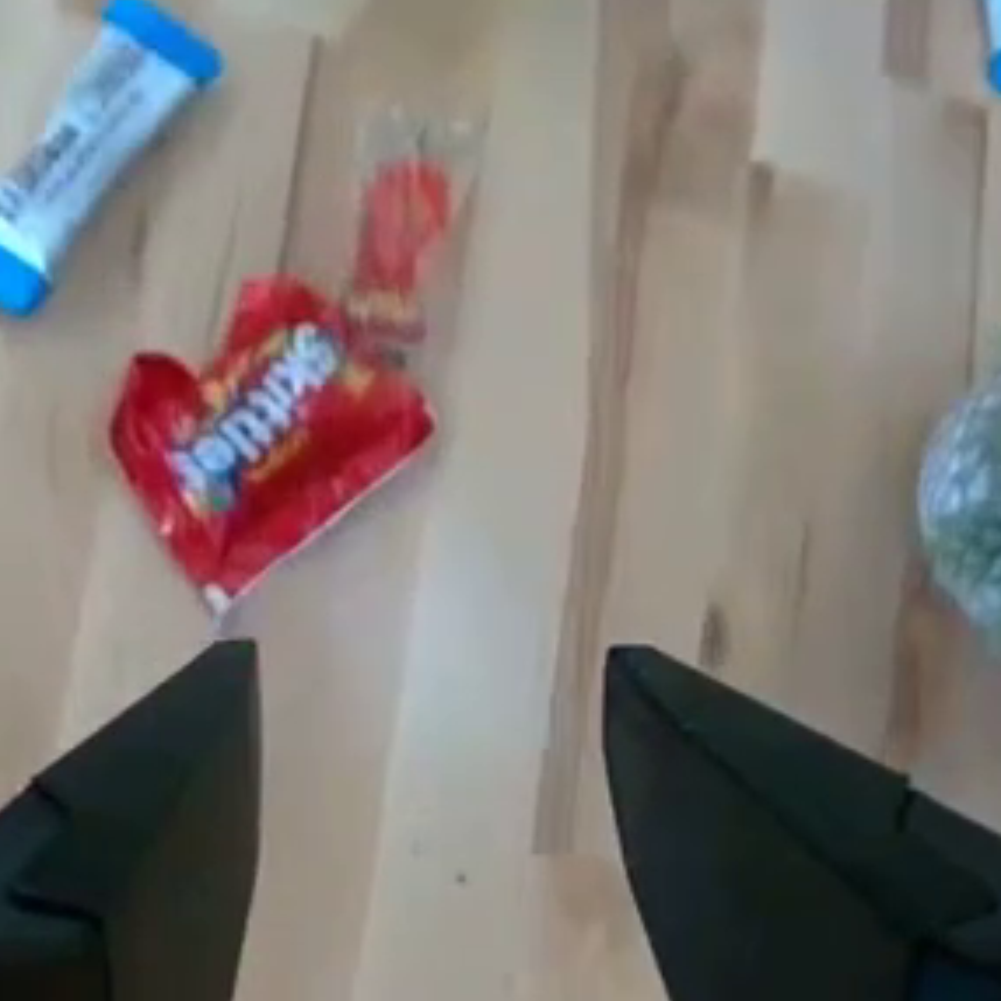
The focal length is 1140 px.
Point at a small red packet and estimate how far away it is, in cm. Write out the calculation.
Pixel: (260, 442)
Opposite edges: (149, 510), (349, 345)
Apparent size = √((349 − 149)² + (510 − 345)²) = 259 px
True size ≈ 6.8 cm
Depth = focal length × true size ÷ apparent size = 1140 × 6.8 ÷ 259 = 29.9 cm
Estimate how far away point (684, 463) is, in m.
0.34
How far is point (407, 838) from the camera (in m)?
0.30
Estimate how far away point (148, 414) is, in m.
0.29
